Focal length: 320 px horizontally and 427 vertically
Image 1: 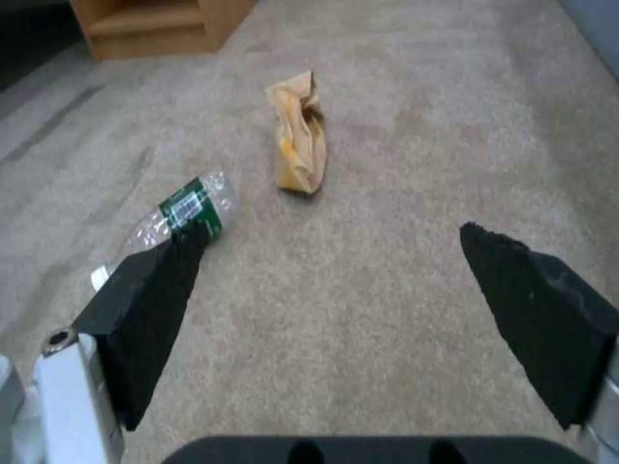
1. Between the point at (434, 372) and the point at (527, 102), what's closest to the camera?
point at (434, 372)
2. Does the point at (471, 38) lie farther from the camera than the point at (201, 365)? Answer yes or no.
Yes
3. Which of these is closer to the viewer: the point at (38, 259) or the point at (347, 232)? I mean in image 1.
point at (347, 232)
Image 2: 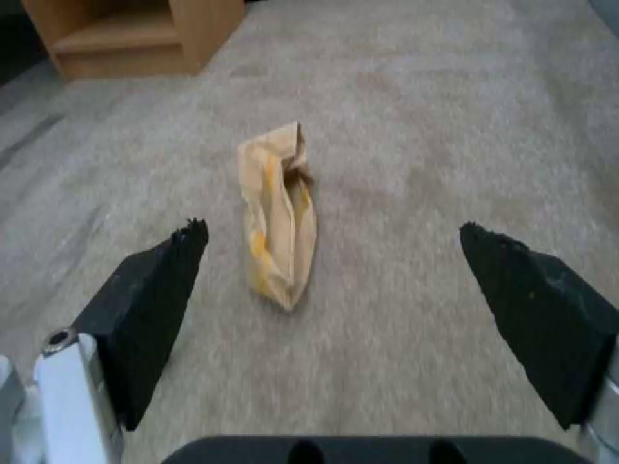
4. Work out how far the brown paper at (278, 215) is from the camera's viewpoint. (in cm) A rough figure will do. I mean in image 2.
33
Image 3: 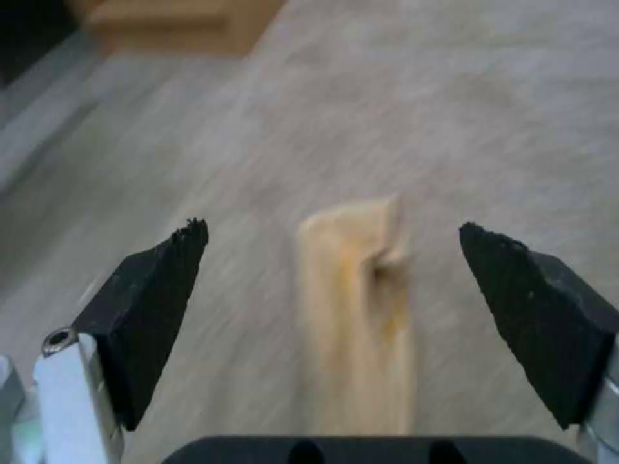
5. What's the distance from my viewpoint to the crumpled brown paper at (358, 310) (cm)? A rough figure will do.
22
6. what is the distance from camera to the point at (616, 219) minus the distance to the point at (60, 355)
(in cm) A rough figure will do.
21
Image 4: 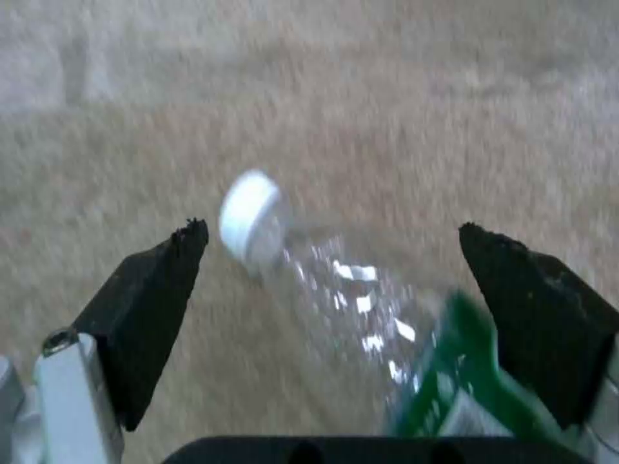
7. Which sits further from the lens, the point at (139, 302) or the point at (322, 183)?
point at (322, 183)
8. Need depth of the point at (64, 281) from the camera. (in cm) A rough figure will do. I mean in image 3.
37
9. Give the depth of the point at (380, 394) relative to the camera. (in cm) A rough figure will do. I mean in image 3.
20
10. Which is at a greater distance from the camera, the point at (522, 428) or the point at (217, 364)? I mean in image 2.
point at (217, 364)
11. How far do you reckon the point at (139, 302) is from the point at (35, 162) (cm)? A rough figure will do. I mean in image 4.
16
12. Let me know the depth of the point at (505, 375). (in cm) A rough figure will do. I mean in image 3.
23
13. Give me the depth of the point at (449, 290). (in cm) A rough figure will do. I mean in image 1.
31
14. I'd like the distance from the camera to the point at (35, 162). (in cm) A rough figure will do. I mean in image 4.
18
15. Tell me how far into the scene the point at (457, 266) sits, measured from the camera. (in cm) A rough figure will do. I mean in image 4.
17
